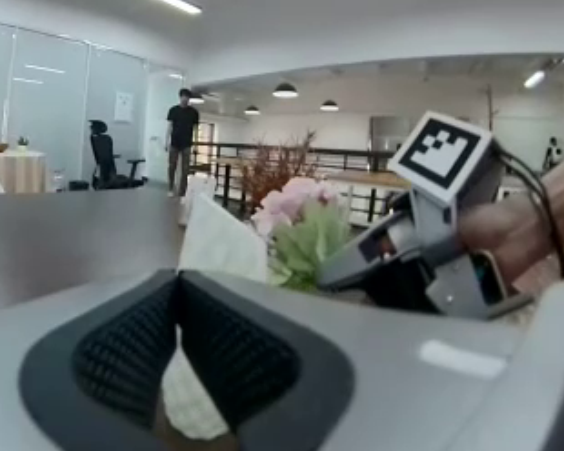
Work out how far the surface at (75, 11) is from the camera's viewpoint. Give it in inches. Somewhere near 84.5 in.
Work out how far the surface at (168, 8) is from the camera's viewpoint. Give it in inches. Somewhere near 137.2 in.
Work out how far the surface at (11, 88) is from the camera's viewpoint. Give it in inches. Somewhere near 71.4 in.
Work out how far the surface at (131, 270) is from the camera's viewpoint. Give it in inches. Somewhere near 17.7 in.
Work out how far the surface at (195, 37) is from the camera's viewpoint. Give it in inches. Somewhere near 164.6 in.
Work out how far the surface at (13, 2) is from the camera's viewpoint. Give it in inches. Somewhere near 55.3 in.
